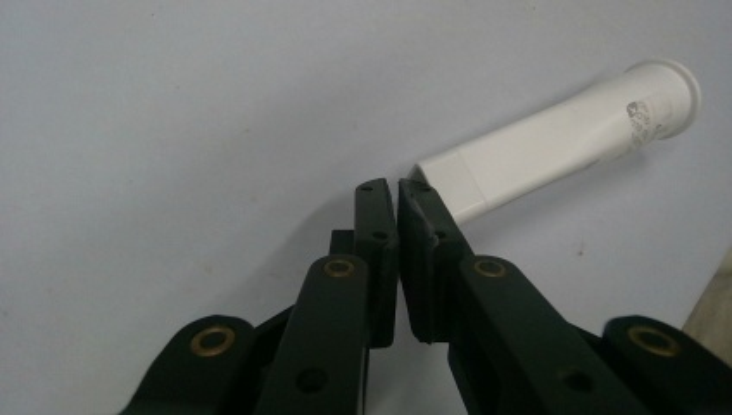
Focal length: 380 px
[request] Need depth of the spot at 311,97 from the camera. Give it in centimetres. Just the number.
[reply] 12.3
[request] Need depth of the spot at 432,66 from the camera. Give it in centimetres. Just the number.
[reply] 13.2
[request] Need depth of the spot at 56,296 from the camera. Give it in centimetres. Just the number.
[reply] 9.8
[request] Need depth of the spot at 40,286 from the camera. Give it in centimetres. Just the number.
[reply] 9.9
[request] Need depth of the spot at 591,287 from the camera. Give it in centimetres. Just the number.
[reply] 11.6
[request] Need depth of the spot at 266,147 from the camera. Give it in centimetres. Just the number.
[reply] 11.7
